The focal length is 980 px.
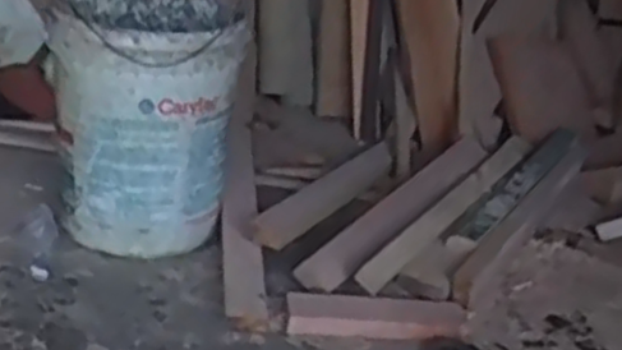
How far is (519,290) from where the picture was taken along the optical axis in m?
1.58

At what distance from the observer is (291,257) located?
5.192 ft

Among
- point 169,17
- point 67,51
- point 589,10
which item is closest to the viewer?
point 67,51

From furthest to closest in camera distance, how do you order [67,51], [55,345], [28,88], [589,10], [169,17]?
[589,10], [28,88], [169,17], [67,51], [55,345]

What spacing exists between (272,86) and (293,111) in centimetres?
8.2

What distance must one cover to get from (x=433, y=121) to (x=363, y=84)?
0.17 m

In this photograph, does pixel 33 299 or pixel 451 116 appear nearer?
pixel 33 299

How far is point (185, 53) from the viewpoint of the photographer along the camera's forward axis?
137.1cm

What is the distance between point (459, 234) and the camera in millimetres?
1663

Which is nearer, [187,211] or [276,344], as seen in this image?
[276,344]

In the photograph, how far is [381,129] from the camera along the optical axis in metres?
2.08

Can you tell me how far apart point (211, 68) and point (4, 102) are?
0.72 m

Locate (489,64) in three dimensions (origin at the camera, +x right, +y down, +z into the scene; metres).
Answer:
(0.380, -0.235, 2.115)

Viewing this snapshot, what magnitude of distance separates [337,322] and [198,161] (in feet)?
1.06

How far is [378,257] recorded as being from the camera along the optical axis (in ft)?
5.04

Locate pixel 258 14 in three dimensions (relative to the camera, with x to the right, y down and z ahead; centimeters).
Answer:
(-11.4, -34.8, 212.6)

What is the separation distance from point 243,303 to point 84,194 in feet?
0.99

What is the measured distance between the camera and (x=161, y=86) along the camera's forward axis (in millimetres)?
1392

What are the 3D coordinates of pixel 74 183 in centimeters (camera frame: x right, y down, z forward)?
(-36.1, 1.3, 147.6)

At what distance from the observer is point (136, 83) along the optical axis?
1.37m

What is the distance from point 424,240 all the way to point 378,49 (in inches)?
24.96

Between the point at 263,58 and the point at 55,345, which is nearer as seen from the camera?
the point at 55,345

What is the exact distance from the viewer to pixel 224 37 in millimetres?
1389
